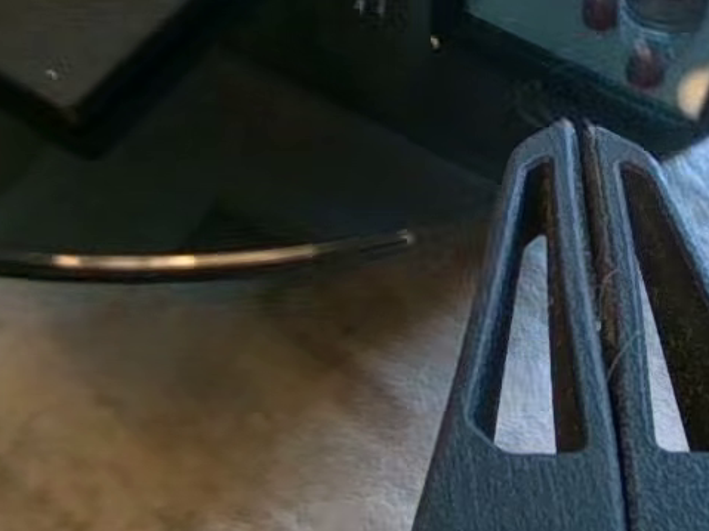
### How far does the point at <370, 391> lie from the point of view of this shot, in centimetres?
Close to 83 cm.

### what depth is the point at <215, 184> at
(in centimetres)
43 cm or so.

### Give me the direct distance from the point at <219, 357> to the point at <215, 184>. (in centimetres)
My estimate is 44 cm.

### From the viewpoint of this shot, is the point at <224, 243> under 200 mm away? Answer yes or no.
no

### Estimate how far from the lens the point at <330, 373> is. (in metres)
Close to 0.84 m.

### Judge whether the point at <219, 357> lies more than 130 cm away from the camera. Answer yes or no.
no

